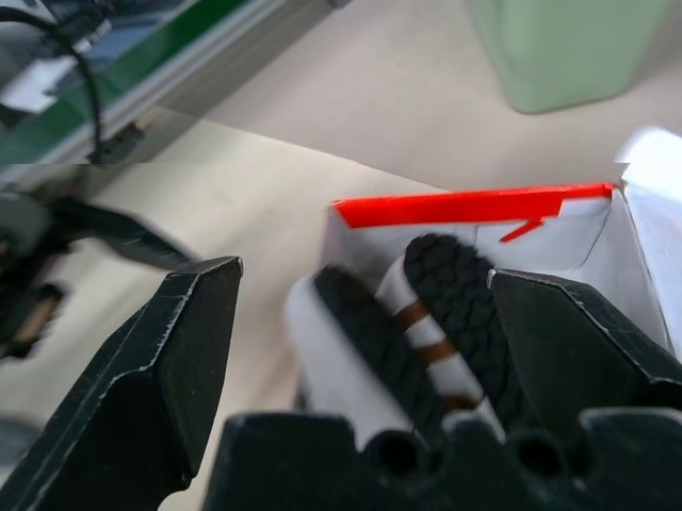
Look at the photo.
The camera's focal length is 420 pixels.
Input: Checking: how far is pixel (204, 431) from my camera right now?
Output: It's about 7.2 cm away.
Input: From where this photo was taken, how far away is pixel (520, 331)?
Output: Pixel (520, 331) sits about 9.1 cm away.
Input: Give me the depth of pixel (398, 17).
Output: 47.1 cm or so.
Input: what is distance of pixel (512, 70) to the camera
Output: Somewhere near 31.2 cm.
